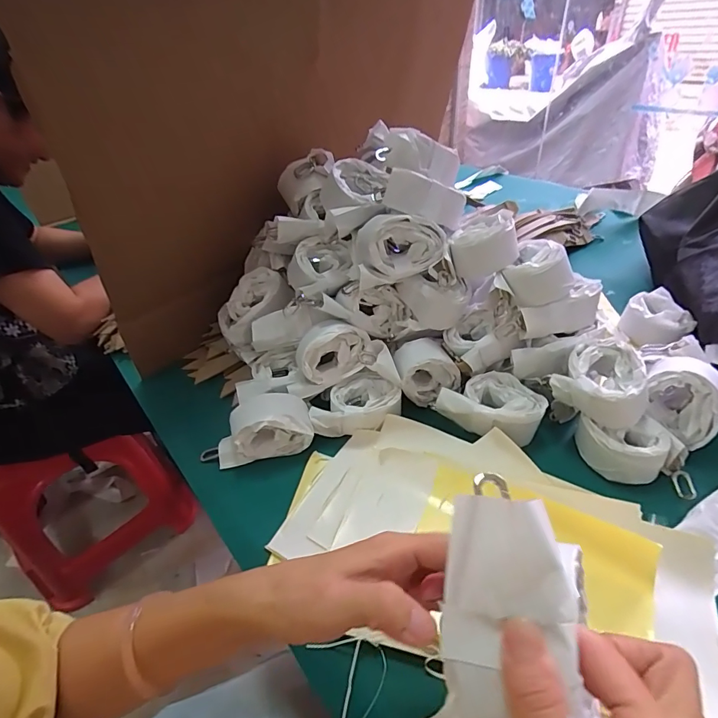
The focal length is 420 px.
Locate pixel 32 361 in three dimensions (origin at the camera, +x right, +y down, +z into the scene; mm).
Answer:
(-638, 5, 829)

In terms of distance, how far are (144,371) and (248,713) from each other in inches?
18.48

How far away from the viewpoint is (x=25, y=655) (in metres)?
0.275

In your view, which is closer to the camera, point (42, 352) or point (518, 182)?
point (42, 352)

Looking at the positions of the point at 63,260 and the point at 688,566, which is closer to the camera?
the point at 688,566

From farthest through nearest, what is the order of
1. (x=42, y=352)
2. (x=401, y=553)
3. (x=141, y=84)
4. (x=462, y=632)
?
(x=42, y=352) → (x=141, y=84) → (x=401, y=553) → (x=462, y=632)

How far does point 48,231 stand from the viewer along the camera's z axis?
107.9 cm

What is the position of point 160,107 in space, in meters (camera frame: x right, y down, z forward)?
(-0.162, -0.205, 0.345)

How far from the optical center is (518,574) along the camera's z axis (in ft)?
0.578

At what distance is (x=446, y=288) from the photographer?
0.511 meters

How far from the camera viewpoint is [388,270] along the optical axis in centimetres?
49.6

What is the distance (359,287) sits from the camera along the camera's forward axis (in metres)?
0.506

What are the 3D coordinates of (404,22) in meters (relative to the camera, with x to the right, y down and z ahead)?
(0.083, -0.610, 0.768)

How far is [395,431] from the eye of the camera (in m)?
0.513

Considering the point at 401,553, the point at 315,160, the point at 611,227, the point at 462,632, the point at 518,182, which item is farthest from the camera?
the point at 518,182

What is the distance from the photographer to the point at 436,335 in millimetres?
597

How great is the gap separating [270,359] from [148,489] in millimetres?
752

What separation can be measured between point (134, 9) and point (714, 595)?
59.1 centimetres

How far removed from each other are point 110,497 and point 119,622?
1310mm

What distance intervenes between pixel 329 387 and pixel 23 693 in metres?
0.365

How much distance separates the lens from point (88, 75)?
315mm

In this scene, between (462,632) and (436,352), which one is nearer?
(462,632)

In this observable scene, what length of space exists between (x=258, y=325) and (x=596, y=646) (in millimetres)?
475
